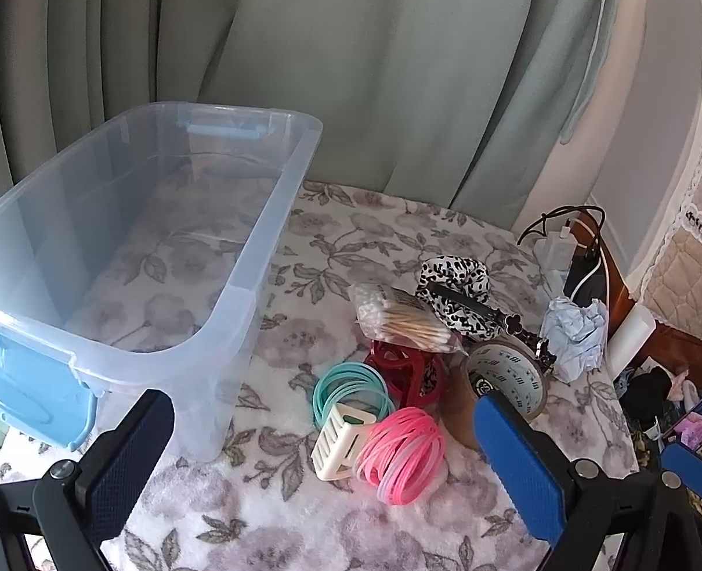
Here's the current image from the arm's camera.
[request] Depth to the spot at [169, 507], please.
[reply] Roughly 0.188 metres.
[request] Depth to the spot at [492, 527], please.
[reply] Roughly 0.220 metres.
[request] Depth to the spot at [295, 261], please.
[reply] Roughly 0.396 metres.
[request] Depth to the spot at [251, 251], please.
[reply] Roughly 0.161 metres.
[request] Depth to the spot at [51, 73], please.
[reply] Roughly 0.259 metres.
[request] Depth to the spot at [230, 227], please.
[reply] Roughly 0.415 metres.
